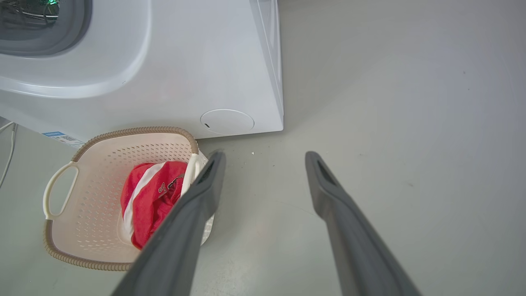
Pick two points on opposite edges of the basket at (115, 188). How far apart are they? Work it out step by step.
Actual size ~ 27.7 cm
Edges: (62, 260), (161, 127)
Size in the image = sqrt((161 - 62)**2 + (260 - 127)**2) = 166 px
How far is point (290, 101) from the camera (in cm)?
53.0
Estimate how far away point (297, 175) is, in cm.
44.3
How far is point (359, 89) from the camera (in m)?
0.495
